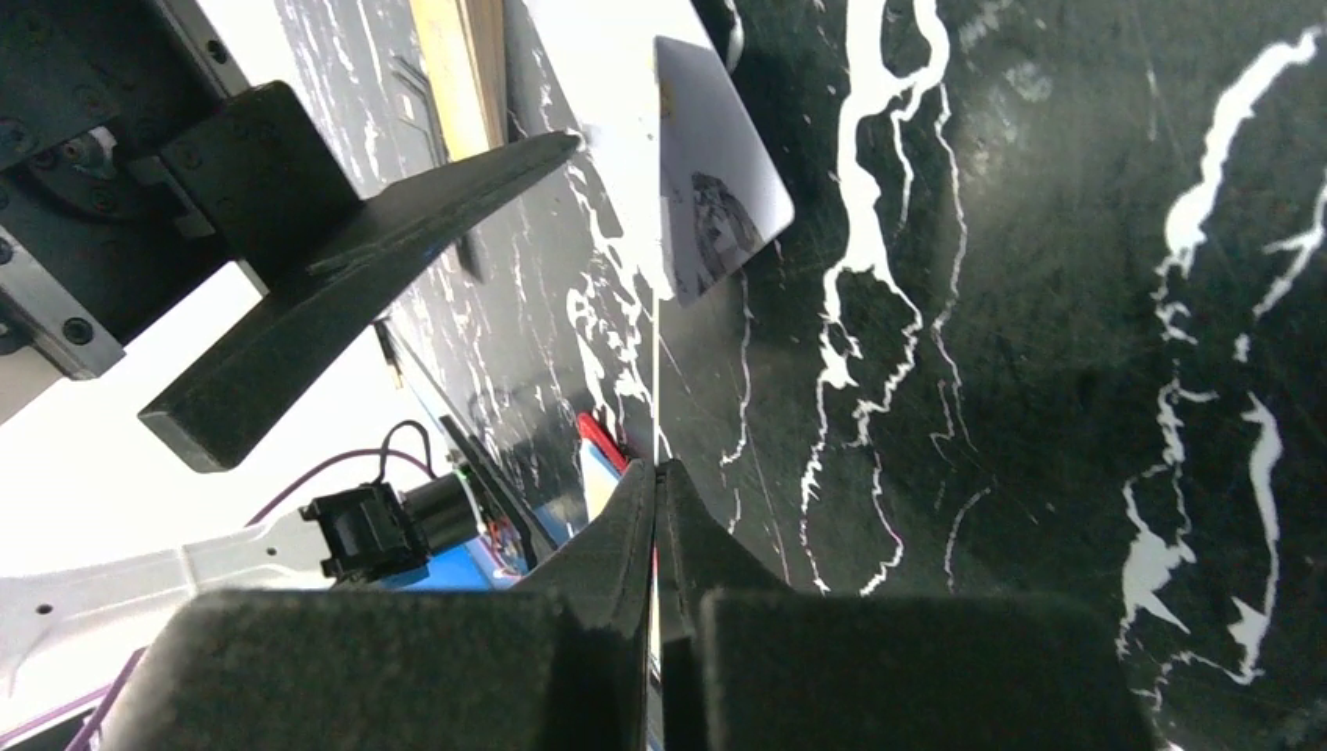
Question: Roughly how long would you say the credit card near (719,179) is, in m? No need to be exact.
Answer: I'd guess 0.04 meters.

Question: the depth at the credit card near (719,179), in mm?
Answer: Maybe 141 millimeters.

